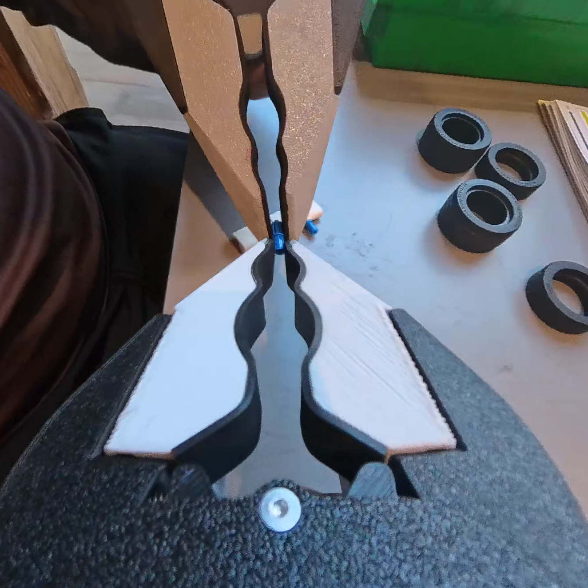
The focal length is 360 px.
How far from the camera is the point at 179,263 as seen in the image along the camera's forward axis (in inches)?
7.71

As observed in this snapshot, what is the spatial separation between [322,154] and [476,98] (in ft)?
0.784

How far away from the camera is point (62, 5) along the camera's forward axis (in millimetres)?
234

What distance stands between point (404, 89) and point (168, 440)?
322 mm

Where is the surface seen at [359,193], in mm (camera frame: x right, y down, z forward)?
(42, -68, 238)

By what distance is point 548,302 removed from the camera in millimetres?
208

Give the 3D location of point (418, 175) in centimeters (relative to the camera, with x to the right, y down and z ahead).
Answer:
(8.7, -8.5, 25.4)

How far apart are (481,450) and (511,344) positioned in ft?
0.545

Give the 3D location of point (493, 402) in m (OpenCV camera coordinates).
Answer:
(0.040, 0.022, 0.075)

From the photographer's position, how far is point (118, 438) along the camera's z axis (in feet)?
0.214

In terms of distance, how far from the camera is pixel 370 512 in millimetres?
53

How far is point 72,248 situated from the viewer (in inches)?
9.48

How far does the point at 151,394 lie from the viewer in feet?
0.241

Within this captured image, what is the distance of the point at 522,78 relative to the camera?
0.318 meters

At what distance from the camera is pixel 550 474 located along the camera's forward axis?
0.063 m
